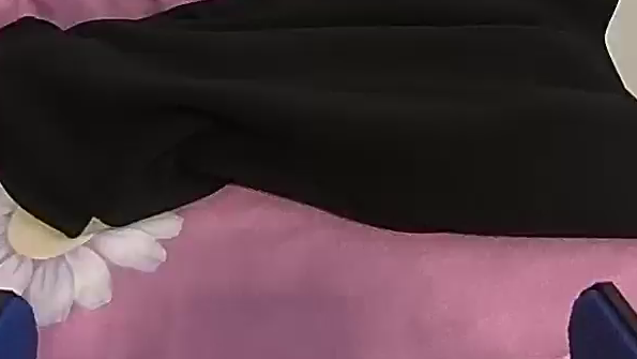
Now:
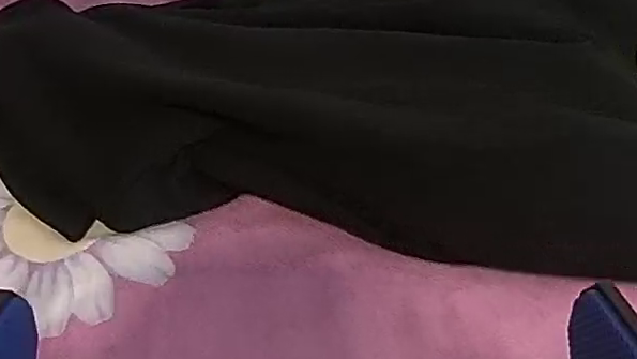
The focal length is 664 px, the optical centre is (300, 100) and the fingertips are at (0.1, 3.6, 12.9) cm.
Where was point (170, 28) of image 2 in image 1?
[156, 38]
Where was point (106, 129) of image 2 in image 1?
[98, 133]
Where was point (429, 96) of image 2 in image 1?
[399, 83]
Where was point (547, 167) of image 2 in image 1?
[510, 139]
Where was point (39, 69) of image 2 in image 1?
[34, 84]
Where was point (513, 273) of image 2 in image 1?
[483, 237]
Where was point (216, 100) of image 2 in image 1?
[198, 100]
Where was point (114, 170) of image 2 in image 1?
[107, 171]
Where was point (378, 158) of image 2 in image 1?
[351, 141]
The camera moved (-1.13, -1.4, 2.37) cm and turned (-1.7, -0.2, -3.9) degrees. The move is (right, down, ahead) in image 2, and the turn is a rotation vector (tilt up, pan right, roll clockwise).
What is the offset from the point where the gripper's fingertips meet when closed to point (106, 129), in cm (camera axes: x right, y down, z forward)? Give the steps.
Match in image 1: (98, 133)
Lens distortion: small
Corrected for the turn = (98, 133) rotated by (1.7, 0.2, 3.9) degrees = (100, 100)
Disparity in y = 100 - 129 = -29 px
Pixels from centre = 100 - 100 = 0 px
Depth = (focal length · move down - pixels from centre · move ahead) / disparity = (664 · (-1.4) - 0 · 2.37) / (-29) = (-929.6 - 0) / (-29) = -929.6 / (-29) = 32.1 cm
Right of the camera ≈ -9.7 cm
Down from the camera ≈ 1.4 cm
From the fingertips = (right, down, depth) - fingertips = (-9.7, 1.4, 32.1) - (0.1, 3.6, 12.9) = (-9.8, -2.2, 19.2) cm
Between the fingers? no
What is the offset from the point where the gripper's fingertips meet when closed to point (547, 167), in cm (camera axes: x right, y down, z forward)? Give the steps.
Match in image 1: (510, 139)
Lens distortion: too large to triangulate
Depth ≈ 27.2 cm
Right of the camera ≈ 10.7 cm
Down from the camera ≈ 2.9 cm
From the fingertips = (right, down, depth) - fingertips = (10.7, 2.9, 27.2) - (0.1, 3.6, 12.9) = (10.6, -0.7, 14.3) cm
Between the fingers? no
